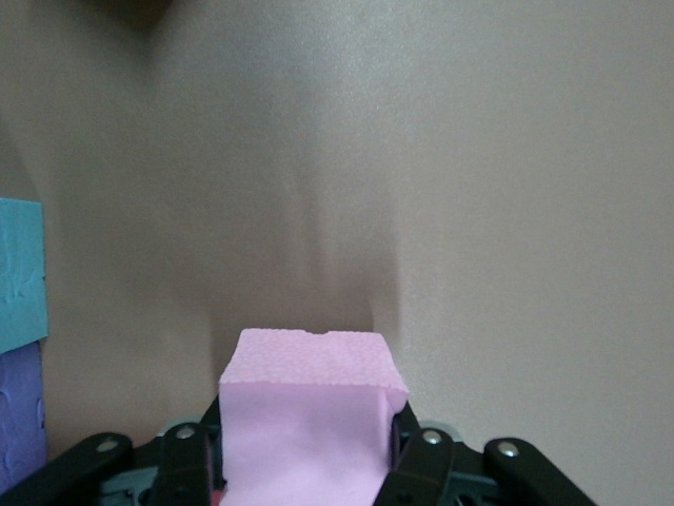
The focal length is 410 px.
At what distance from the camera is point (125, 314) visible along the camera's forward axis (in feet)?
0.585

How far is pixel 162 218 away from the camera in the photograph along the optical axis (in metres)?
0.178

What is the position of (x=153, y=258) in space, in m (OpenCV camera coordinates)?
(-0.082, 0.001, 0.178)

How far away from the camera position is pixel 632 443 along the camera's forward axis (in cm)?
20.0

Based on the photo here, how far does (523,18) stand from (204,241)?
17.8 centimetres

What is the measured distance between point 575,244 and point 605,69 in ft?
0.274

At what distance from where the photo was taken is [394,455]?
0.410 ft

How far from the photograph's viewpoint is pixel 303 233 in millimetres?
182

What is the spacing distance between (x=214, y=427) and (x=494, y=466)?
0.263 ft

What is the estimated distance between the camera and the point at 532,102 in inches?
7.43

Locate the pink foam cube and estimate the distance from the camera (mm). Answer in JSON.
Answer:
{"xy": [310, 417], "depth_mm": 124}

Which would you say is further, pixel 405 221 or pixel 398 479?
pixel 405 221

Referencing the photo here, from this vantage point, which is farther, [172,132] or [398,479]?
[172,132]

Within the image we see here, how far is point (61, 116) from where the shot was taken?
173mm

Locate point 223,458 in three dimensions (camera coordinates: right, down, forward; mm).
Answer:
(-35, 60, 121)

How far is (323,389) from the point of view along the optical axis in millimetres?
124

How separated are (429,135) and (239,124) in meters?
0.085

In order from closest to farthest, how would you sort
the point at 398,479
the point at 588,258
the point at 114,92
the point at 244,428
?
1. the point at 398,479
2. the point at 244,428
3. the point at 114,92
4. the point at 588,258
